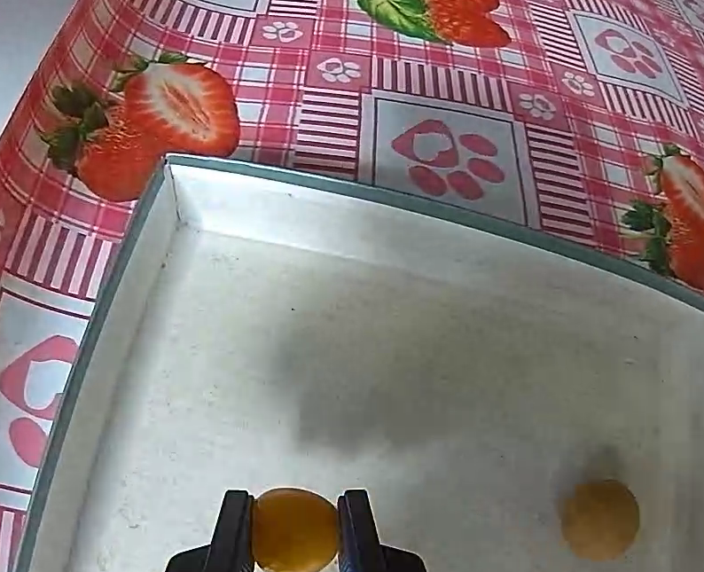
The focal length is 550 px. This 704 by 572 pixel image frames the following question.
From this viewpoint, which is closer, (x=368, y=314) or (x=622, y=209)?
(x=368, y=314)

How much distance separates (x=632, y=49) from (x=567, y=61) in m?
0.065

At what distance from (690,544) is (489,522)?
79 mm

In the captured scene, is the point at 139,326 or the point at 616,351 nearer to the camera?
the point at 139,326

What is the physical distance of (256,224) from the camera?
0.618ft

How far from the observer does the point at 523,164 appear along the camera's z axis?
0.765 ft

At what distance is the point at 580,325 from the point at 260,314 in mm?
119

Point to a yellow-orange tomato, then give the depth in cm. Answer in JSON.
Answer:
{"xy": [294, 535], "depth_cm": 10.8}

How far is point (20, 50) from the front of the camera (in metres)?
1.017

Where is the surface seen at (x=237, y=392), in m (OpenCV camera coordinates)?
(-0.036, 0.033, 0.166)

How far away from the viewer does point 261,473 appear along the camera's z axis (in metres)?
0.156

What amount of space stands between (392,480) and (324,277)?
72 mm

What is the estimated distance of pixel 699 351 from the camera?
0.595 ft

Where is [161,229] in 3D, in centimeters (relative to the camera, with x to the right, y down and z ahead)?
(-6.3, -2.0, 17.5)

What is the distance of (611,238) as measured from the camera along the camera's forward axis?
0.222m

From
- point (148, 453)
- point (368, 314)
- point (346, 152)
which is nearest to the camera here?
point (148, 453)

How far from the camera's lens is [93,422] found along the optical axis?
14.3 centimetres

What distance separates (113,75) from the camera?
0.676ft
